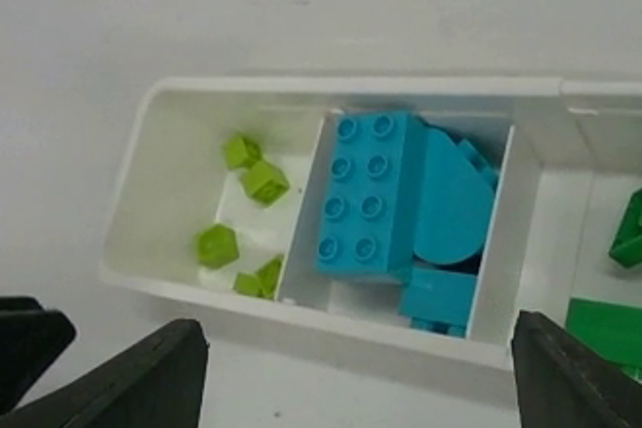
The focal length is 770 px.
Given the gripper's current pointing direction, how far ahead of the fingertips is the white tray seen at (578,144)? [centimetres] Spell it out.
Answer:
thirteen centimetres
What's the distance between the gripper's fingertips and the small yellow-green brick seen at (240,150)? [centimetres] Spell it out.
Answer:
twenty-four centimetres
Left or right of the claw is the white tray seen at (578,144)?
Answer:
right
